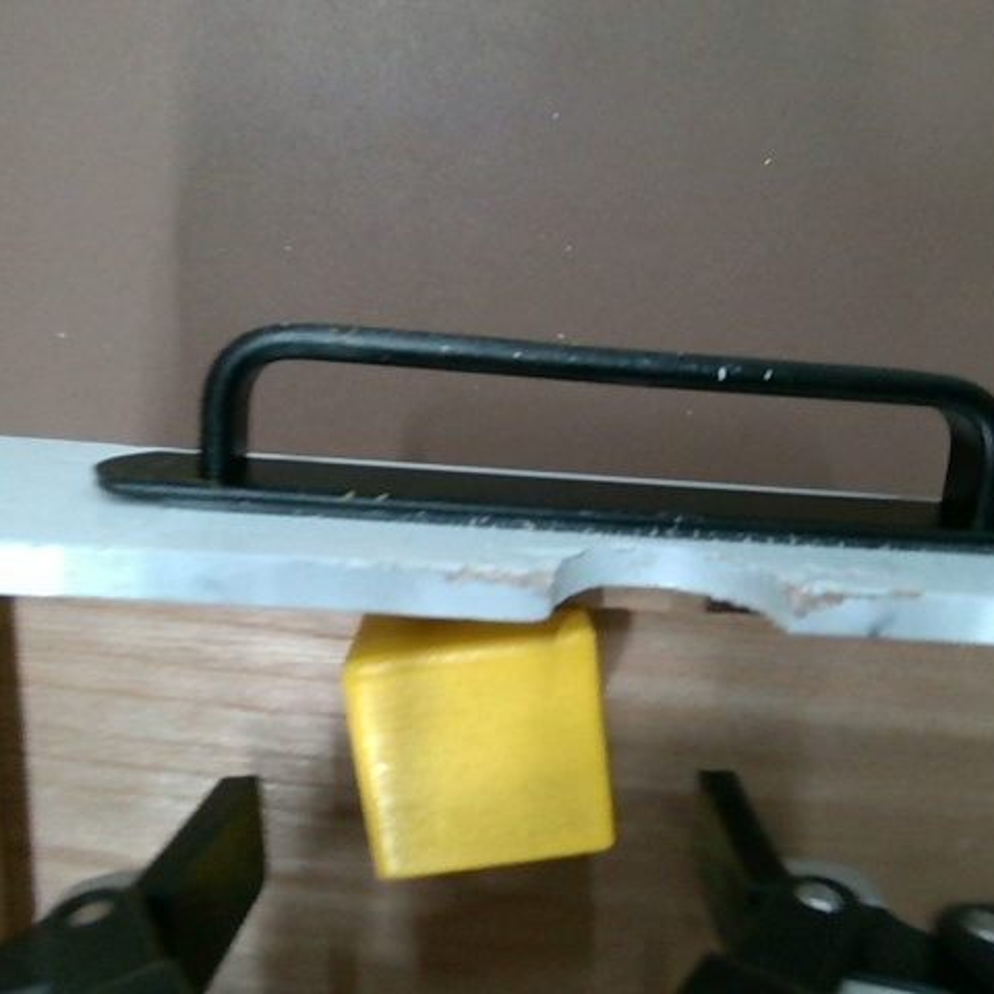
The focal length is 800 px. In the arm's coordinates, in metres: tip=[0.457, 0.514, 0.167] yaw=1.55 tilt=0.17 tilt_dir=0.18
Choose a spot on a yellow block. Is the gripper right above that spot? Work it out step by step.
Yellow block: at (479, 746)
Where the gripper would land: (480, 791)
Error right in the image ≈ 0.001 m
Error up in the image ≈ 0.017 m
Image right, in the arm's axes = (cos(yaw), sin(yaw)) = (cos(1.55), sin(1.55)) = (0.021, 1.000)
Image up, in the arm's axes = (-sin(yaw), cos(yaw)) = (-1.000, 0.021)
Move = error right · image right + error up · image up = 0.001 · (0.021, 1.000) + 0.017 · (-1.000, 0.021) = (-0.017, 0.001) m
Goal = tip + move = (0.457, 0.514) + (-0.017, 0.001) = (0.440, 0.515) m
Length of the move = √((-0.017)² + 0.001²) = 0.017 m
Lined up (within 0.02 m)? 0.017 < 0.02, so yes
